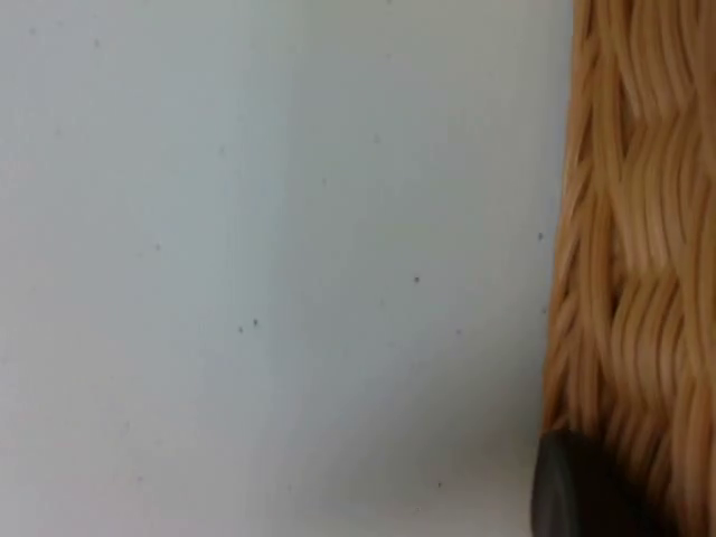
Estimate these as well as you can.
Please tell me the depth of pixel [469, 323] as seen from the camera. 12.8 cm
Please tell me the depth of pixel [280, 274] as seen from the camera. 11.9 cm
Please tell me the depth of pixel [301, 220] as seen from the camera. 11.9 cm
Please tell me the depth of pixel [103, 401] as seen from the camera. 11.4 cm
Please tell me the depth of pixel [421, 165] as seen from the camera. 12.2 cm
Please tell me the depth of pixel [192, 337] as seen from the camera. 11.7 cm
